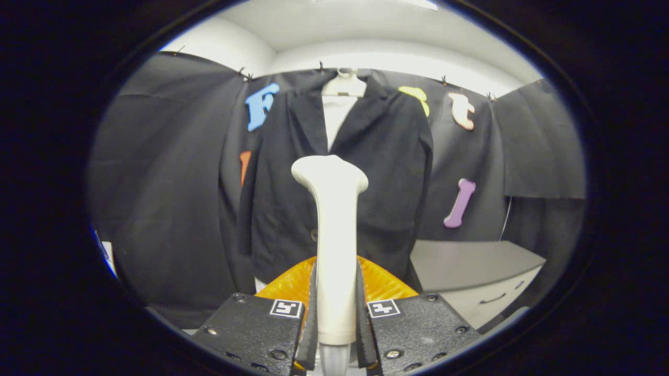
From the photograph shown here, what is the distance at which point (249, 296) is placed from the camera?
0.063 meters

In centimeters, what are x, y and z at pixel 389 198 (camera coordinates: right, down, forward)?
(9.8, 0.7, 32.3)

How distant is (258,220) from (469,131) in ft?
3.583

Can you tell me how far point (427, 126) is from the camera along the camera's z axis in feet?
1.107

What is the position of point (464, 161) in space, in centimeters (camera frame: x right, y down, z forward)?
(68.4, -21.0, 73.1)

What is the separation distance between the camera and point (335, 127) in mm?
346

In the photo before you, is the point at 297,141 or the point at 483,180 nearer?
the point at 297,141

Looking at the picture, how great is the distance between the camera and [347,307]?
0.276 ft

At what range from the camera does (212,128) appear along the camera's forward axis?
74.2 centimetres

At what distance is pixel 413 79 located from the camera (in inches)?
28.63

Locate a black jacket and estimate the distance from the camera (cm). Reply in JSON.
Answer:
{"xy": [390, 174], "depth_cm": 32.5}

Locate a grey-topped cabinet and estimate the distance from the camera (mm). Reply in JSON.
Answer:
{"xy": [471, 266], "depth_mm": 311}

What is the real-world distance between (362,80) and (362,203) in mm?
390

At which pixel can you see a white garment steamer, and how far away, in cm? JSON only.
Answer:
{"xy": [334, 245], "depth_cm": 11.5}

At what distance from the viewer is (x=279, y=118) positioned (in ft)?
1.196

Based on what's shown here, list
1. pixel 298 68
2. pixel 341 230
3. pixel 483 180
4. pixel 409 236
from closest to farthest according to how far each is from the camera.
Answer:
pixel 341 230, pixel 409 236, pixel 483 180, pixel 298 68

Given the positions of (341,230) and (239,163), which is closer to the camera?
(341,230)

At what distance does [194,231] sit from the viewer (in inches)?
27.25

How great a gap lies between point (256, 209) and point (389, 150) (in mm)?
317

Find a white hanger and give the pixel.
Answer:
(343, 86)

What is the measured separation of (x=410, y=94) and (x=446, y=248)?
540 millimetres
